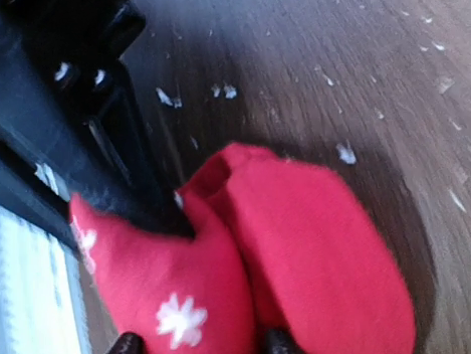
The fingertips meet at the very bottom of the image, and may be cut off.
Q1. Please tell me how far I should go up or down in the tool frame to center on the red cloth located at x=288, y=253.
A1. up 1.3 inches

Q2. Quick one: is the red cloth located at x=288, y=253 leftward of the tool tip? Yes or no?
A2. no

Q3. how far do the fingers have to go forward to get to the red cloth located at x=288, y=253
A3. around 0.2 inches

